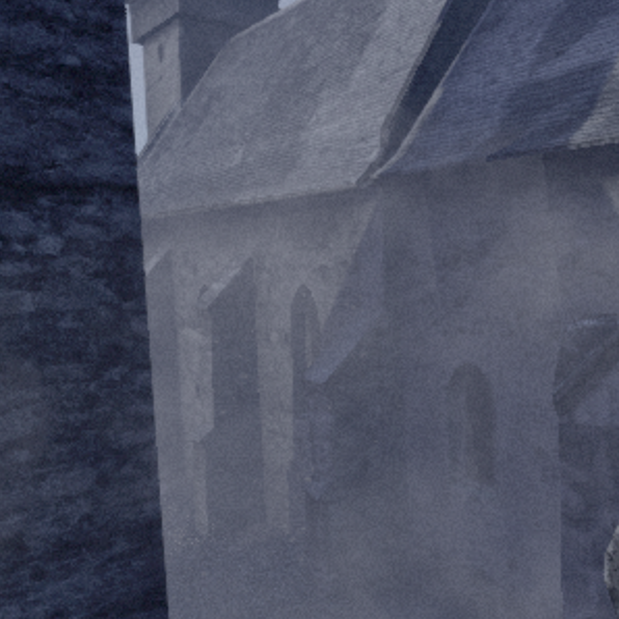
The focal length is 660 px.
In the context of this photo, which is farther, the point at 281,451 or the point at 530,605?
the point at 281,451

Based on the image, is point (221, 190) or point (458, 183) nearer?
point (458, 183)

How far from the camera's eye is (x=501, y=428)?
980 cm

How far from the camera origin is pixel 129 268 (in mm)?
4752

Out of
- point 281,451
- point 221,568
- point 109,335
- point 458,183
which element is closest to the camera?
point 109,335

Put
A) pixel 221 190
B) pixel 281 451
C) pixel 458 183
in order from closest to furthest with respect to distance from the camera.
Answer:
pixel 458 183 < pixel 281 451 < pixel 221 190

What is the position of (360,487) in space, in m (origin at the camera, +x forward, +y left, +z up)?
(11.24, -0.92, -3.03)

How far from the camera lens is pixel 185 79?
897 inches

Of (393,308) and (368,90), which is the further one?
(368,90)

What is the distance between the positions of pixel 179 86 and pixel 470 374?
16.4 m

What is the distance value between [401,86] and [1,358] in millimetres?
9462

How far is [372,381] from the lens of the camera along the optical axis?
37.0 feet

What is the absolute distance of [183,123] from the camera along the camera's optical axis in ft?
70.3

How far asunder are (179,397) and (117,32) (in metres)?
14.8

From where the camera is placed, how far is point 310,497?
1120 cm

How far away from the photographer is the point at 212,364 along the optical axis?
47.1 feet

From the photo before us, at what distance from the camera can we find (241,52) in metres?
21.1

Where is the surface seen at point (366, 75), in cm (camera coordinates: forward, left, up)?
(1332, -121, 466)

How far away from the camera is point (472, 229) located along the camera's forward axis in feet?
32.7

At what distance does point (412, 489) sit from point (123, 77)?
8.96 meters

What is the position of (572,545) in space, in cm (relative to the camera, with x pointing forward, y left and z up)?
(515, -214, -191)

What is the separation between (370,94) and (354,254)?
10.7 feet

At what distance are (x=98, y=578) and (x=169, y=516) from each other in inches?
433
